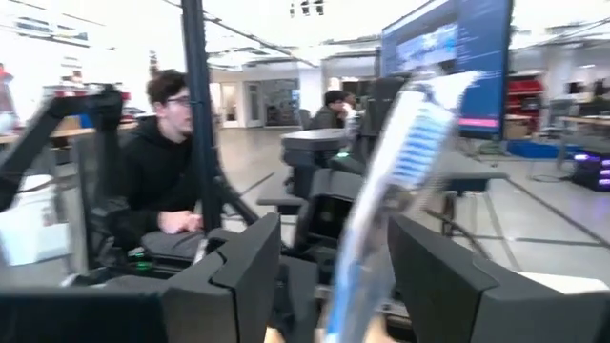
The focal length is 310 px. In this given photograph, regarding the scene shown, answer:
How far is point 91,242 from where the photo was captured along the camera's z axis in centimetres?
128.1

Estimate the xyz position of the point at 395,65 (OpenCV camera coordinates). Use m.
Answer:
(0.347, -0.413, 1.188)

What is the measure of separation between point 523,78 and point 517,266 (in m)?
3.718

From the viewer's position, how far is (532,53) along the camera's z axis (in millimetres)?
4553

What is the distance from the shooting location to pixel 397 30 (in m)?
1.151

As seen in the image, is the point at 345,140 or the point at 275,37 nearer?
the point at 345,140

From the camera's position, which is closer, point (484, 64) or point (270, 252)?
point (270, 252)

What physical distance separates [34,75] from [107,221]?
414.7cm

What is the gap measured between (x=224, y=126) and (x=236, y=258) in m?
5.124

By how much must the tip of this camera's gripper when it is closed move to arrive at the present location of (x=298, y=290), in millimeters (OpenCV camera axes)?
(-15, 56, 86)

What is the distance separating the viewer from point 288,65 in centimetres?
468.3

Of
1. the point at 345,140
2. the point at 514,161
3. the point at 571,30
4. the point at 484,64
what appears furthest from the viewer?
the point at 514,161

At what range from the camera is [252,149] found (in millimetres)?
4647

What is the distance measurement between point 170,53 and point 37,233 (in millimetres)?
3748

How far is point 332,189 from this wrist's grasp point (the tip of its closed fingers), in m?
0.109

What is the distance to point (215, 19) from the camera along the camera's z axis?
4.427 metres

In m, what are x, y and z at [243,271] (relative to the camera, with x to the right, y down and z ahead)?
(-0.013, 0.021, 0.066)

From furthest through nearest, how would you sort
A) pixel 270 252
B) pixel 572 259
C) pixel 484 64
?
pixel 572 259, pixel 484 64, pixel 270 252

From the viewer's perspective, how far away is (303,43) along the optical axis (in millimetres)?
4570

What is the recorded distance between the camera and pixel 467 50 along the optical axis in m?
0.814

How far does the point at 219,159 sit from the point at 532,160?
5.898 metres

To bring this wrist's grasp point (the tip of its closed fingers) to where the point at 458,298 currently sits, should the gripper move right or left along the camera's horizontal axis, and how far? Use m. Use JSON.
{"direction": "right", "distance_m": 0.021}

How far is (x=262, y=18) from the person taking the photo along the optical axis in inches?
175.46

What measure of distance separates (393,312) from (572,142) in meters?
5.635

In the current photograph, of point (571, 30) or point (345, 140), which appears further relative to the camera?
point (571, 30)

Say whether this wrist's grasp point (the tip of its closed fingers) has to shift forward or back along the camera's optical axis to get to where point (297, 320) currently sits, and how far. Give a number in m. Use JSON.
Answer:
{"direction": "forward", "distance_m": 0.073}

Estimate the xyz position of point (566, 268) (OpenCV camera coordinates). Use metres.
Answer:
(1.842, 0.675, 2.157)
